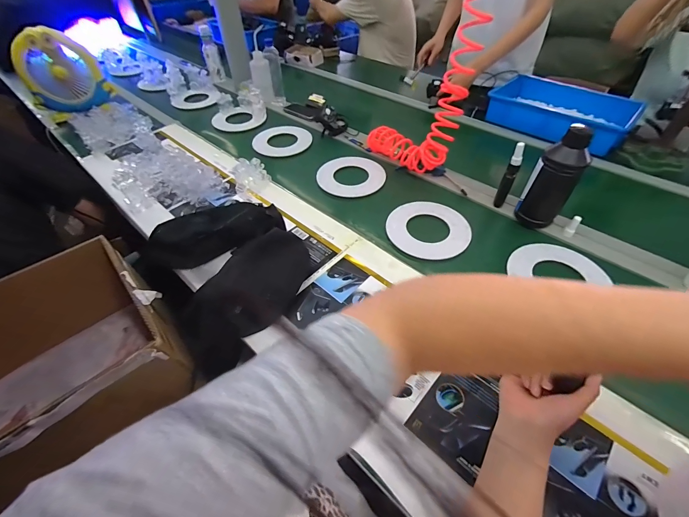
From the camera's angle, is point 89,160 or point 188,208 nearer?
point 188,208

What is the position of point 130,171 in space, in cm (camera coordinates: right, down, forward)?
(-60.0, -24.5, 86.4)

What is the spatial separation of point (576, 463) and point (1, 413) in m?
1.042

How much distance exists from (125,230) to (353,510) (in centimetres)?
114.2

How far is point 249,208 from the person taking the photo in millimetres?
751

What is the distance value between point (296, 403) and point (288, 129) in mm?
987

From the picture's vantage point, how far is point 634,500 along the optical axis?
386 millimetres

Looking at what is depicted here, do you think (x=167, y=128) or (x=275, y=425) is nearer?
(x=275, y=425)

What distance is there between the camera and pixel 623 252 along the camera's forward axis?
655 millimetres

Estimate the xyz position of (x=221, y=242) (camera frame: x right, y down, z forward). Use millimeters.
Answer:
(-283, -38, 708)

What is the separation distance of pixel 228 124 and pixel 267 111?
0.492 ft

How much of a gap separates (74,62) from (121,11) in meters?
0.882

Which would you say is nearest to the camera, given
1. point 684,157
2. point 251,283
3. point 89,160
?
point 251,283

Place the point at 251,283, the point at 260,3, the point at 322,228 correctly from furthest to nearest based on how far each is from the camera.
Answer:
the point at 260,3, the point at 322,228, the point at 251,283

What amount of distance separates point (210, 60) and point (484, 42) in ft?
3.496

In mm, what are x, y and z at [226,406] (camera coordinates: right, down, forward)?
(-70, 88, 181)

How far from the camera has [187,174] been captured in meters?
0.753

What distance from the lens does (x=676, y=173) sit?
859 mm

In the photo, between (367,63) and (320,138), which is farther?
(367,63)

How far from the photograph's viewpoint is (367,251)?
678 millimetres

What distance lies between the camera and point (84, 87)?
1.141 m

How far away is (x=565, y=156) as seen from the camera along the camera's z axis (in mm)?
617

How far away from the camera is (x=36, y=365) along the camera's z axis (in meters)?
0.679
